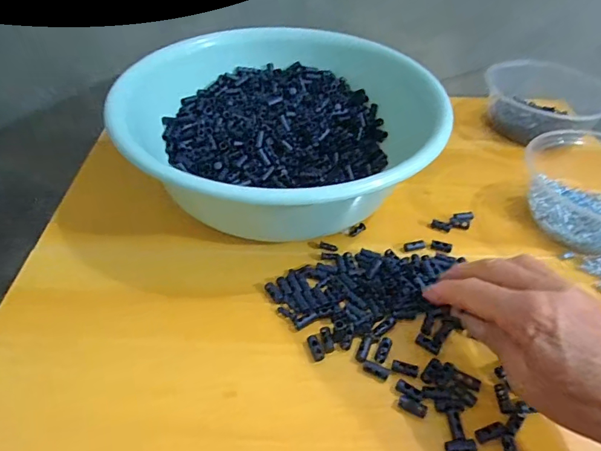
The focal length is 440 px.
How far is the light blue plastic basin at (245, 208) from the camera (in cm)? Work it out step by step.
Opposite edges: (106, 130), (453, 130)
Actual size ≈ 35.3 cm
Size in pixels = 453 - 106 = 347 px
Distance from the camera = focal length * actual size / size in pixels = 440 * 35.3 / 347 = 44.8 cm
